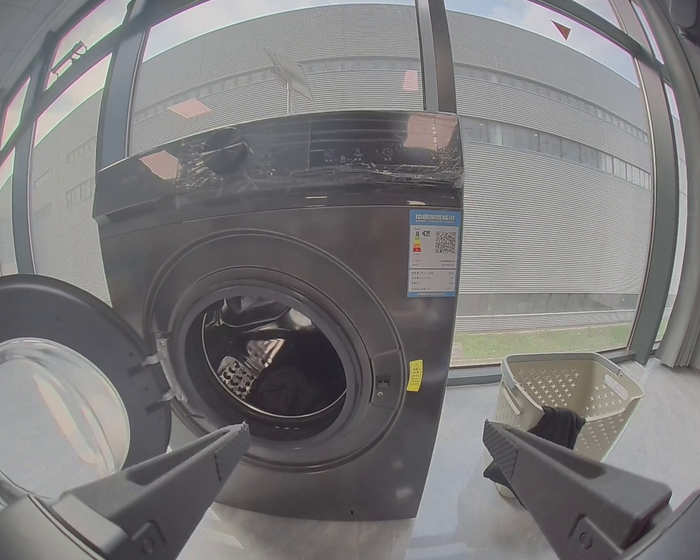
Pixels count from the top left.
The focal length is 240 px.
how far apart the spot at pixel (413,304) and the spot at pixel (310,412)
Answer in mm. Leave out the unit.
359
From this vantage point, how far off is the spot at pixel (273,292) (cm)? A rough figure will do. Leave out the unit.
32
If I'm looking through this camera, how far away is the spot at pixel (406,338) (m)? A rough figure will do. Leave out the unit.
0.32
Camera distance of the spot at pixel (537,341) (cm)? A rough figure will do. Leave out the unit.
98
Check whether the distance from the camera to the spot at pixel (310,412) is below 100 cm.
Yes
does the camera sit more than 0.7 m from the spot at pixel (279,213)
No
